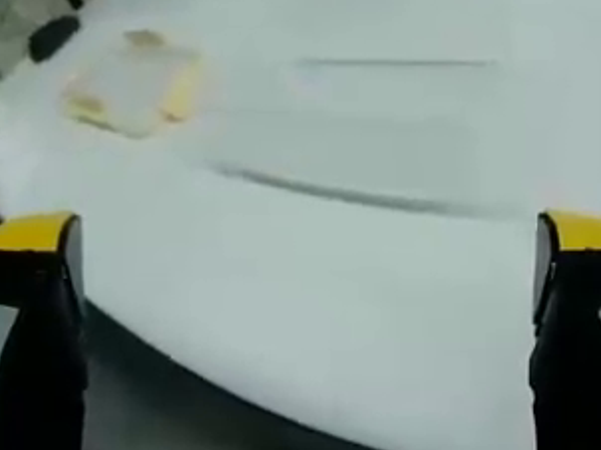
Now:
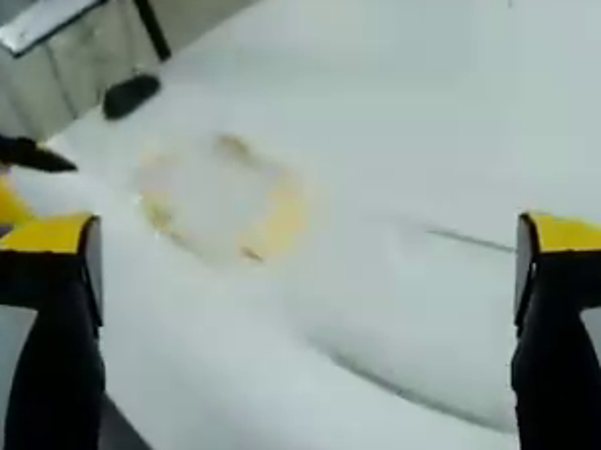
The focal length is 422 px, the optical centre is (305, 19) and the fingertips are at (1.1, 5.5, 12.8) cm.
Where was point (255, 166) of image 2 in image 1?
[170, 54]
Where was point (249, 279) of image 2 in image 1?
[171, 138]
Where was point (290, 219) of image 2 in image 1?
[203, 83]
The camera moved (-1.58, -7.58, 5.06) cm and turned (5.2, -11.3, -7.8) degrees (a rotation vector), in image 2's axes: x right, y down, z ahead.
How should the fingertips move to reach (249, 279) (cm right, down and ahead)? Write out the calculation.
Match in image 1: (171, 138)
Lens distortion: too large to triangulate
Estimated depth ≈ 25.2 cm
Right of the camera ≈ -3.9 cm
Down from the camera ≈ 18.1 cm
From the fingertips = (right, down, depth) − fingertips = (-3.9, 18.1, 25.2) − (1.1, 5.5, 12.8) = (-5.0, 12.6, 12.4) cm
Between the fingers? no
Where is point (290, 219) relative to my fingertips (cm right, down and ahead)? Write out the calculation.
Match in image 1: (203, 83)
Lens distortion: too large to triangulate
Estimated depth ≈ 29.8 cm
Right of the camera ≈ -1.2 cm
Down from the camera ≈ 15.3 cm
From the fingertips = (right, down, depth) − fingertips = (-1.2, 15.3, 29.8) − (1.1, 5.5, 12.8) = (-2.3, 9.8, 17.0) cm
Between the fingers? no
